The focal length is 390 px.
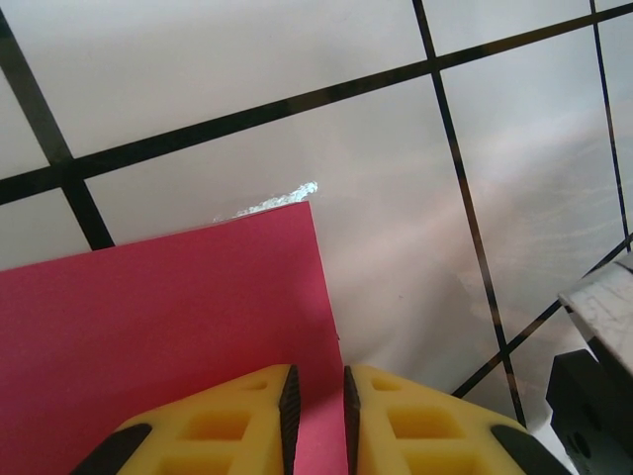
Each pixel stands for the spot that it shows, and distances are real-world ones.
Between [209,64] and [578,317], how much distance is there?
0.082 metres

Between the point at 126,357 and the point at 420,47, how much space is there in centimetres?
11.0

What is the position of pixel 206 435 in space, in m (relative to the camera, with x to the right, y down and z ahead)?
(-0.020, 0.037, 0.072)

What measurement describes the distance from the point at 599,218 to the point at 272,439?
0.569 feet

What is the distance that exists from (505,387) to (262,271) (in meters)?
0.106

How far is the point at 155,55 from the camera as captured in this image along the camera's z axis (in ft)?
0.253

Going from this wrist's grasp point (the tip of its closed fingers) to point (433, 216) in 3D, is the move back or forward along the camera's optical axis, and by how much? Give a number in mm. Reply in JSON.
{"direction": "forward", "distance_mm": 24}

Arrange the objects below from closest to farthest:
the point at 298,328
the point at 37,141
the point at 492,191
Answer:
the point at 37,141, the point at 298,328, the point at 492,191

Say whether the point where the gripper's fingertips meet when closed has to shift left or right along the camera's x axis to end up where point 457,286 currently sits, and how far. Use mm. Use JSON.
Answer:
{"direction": "right", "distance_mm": 44}

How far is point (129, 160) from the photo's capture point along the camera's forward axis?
7.6 cm

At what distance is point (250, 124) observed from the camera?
0.088 metres

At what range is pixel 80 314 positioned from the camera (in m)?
0.071

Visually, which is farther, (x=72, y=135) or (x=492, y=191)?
(x=492, y=191)

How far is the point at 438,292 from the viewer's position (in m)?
0.120

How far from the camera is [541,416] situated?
0.498 feet

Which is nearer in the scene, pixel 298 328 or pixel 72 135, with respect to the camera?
pixel 72 135

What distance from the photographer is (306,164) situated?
0.312 ft

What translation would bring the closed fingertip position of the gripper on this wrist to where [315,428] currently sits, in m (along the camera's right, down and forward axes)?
(-0.001, 0.013, 0.004)

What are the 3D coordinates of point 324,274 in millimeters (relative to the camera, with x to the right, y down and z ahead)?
(3, 9, 99)

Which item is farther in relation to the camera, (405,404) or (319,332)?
(319,332)

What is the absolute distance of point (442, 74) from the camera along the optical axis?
117 mm

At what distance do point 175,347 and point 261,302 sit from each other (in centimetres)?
2.0

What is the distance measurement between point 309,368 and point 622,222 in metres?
0.172

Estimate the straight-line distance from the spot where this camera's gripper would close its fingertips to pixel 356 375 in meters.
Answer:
0.014

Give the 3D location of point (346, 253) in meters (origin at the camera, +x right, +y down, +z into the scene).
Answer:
(0.008, 0.004, 0.102)

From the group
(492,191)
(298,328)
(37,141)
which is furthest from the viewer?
(492,191)

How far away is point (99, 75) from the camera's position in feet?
0.238
